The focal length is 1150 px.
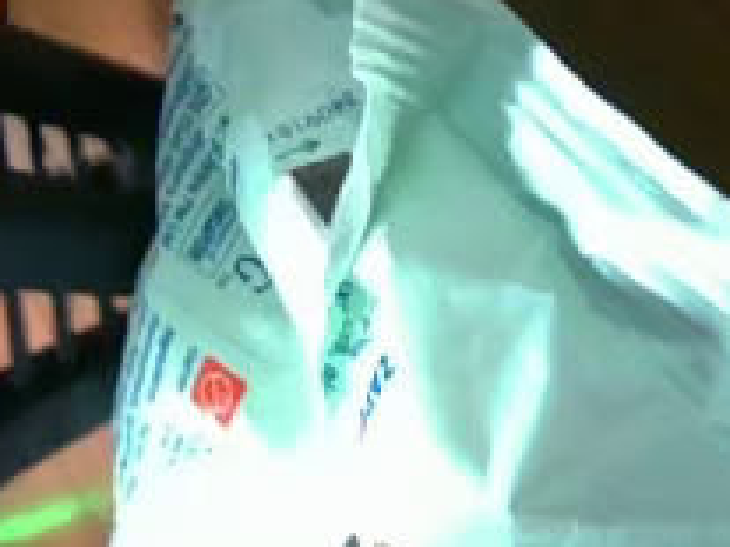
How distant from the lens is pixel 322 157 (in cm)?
9.6

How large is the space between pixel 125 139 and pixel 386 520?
0.077 metres

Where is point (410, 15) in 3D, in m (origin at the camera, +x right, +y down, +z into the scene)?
(0.004, -0.020, 0.089)

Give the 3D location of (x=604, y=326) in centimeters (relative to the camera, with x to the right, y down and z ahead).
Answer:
(1.6, 0.4, 7.7)

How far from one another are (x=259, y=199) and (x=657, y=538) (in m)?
0.047

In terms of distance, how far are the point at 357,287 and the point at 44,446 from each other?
6.1 centimetres

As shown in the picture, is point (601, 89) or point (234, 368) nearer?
point (601, 89)

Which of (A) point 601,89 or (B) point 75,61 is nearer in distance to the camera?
(A) point 601,89

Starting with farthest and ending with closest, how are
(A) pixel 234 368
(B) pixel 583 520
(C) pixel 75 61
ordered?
(C) pixel 75 61, (A) pixel 234 368, (B) pixel 583 520

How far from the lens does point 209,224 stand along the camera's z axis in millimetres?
114

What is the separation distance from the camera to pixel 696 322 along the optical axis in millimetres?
77

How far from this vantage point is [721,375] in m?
0.074

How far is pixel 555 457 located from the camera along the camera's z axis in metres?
0.076

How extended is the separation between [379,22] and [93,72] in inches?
2.46

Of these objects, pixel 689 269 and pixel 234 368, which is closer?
pixel 689 269

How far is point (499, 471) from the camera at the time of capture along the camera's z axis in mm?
77

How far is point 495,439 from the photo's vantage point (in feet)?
0.254

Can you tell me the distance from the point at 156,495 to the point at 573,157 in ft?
0.205

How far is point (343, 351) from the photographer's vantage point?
89 mm

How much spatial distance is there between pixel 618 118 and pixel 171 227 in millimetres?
53

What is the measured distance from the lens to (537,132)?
0.087 meters

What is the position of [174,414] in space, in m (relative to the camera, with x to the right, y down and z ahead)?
(-0.019, 0.014, 0.120)

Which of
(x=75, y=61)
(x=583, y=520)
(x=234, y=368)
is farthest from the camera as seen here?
(x=75, y=61)
